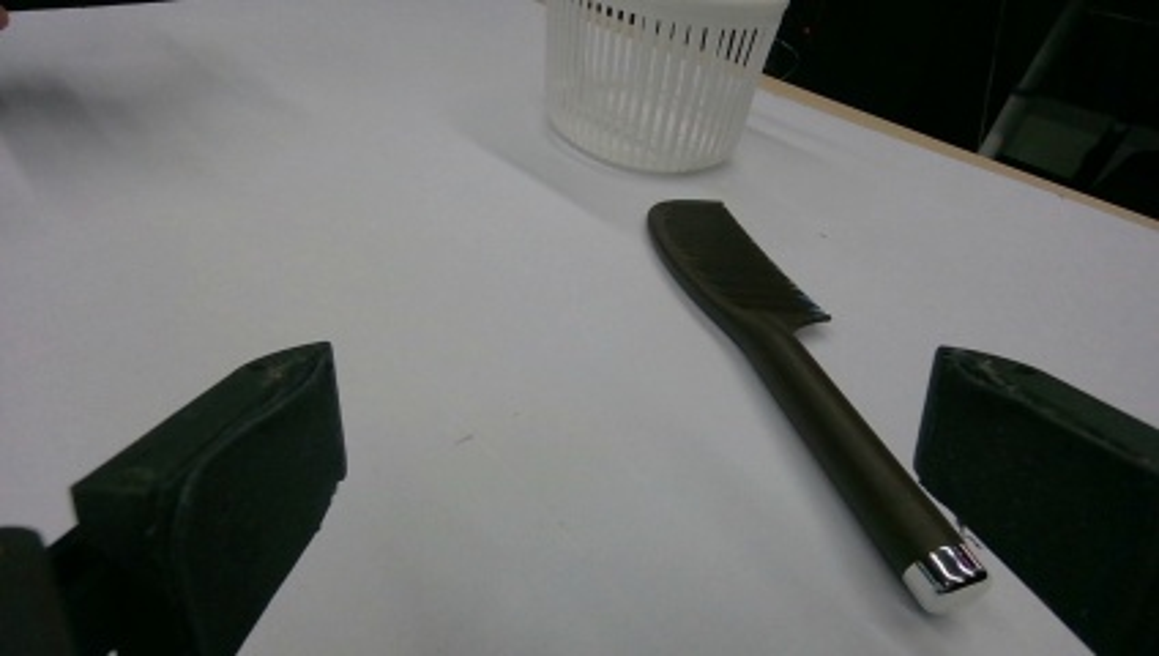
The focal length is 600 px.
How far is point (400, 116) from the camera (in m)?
0.374
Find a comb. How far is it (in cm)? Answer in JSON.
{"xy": [794, 375], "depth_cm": 20.7}
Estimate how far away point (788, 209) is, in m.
0.326
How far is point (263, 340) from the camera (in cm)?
21.6
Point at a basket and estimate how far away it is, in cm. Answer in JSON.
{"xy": [660, 80], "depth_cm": 30.4}
